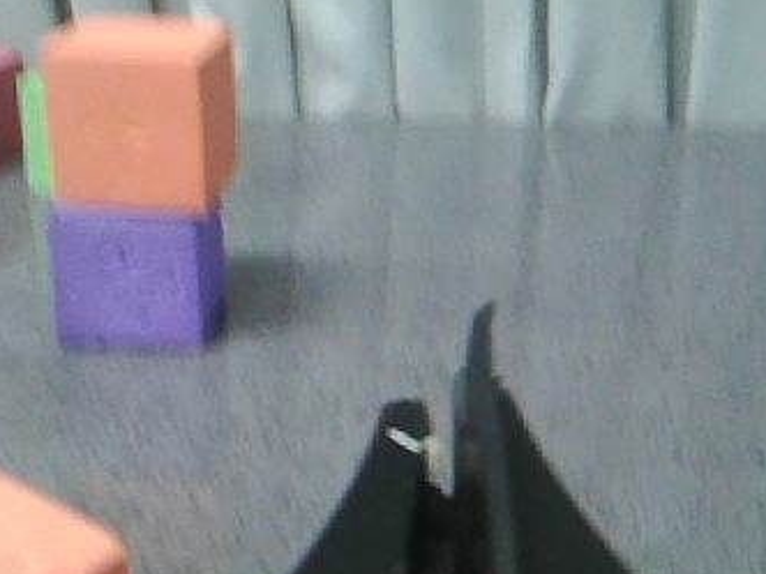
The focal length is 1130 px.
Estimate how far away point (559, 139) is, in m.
0.768
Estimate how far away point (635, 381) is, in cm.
45.5
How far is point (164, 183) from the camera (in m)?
0.446
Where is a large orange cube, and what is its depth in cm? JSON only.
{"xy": [141, 88], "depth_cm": 43.4}
